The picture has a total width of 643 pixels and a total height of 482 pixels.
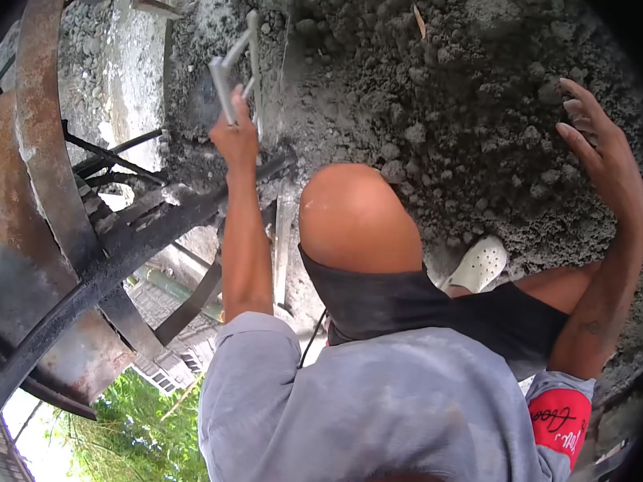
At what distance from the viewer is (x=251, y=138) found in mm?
328

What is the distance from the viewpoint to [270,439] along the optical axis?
0.447ft

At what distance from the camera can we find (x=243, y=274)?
0.349 meters

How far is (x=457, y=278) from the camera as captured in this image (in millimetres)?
538

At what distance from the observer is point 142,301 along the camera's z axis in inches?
54.46

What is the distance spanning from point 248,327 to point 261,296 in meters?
0.102

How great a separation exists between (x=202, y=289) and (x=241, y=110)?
495 millimetres

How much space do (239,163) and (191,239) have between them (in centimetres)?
93.6

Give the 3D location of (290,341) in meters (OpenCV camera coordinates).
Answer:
(-0.036, 0.118, 0.273)

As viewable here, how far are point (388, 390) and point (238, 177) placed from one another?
0.347m

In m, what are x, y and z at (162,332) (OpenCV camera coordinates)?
(-0.399, 0.226, 0.496)

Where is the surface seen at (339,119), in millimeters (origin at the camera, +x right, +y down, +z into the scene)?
(47, -296, 546)

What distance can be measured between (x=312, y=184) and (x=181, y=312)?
532 mm

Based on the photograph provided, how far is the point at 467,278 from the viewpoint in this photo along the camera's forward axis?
50.8cm

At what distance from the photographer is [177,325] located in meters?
0.521

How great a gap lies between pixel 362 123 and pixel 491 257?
1.422ft

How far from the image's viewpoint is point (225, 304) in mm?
343

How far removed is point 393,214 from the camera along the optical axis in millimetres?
203
